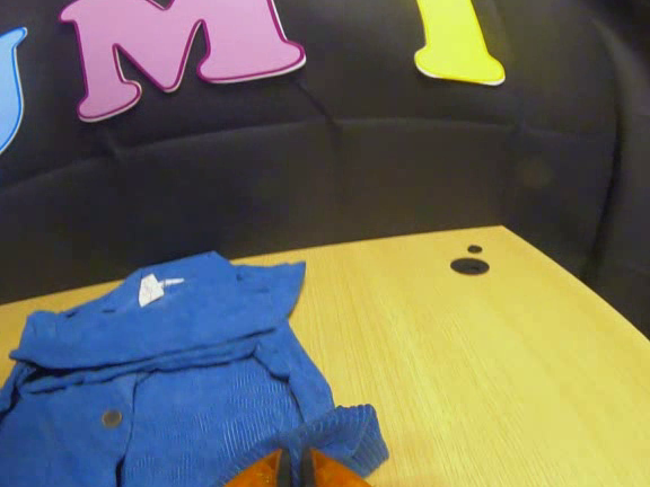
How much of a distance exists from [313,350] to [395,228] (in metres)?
0.327

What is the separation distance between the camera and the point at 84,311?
473mm

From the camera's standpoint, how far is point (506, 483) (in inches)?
6.98

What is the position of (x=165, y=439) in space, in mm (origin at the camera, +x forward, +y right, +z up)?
(240, -135, -183)

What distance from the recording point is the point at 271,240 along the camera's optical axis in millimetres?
597

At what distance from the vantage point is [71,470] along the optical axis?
196 millimetres

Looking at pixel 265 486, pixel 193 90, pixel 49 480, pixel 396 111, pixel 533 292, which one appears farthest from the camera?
pixel 396 111

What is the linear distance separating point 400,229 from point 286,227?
0.633 feet

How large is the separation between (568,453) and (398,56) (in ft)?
1.886

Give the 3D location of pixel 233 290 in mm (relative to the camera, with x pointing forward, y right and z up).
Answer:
(473, -124, -70)

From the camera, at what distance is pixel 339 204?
579 millimetres

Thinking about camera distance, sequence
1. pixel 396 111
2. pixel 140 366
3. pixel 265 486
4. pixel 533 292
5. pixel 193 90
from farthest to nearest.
pixel 396 111
pixel 193 90
pixel 533 292
pixel 140 366
pixel 265 486

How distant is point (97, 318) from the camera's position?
444 millimetres

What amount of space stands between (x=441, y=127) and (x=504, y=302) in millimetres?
317

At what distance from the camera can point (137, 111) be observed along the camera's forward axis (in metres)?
0.461

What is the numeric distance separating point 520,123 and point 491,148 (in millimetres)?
86

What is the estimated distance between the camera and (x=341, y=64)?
1.541 ft

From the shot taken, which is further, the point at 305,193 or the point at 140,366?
the point at 305,193

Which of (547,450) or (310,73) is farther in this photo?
(310,73)

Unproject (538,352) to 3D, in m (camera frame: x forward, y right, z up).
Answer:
(0.306, 0.221, -0.111)

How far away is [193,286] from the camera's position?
502mm

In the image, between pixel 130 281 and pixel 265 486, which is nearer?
pixel 265 486

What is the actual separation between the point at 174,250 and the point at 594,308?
64.4cm
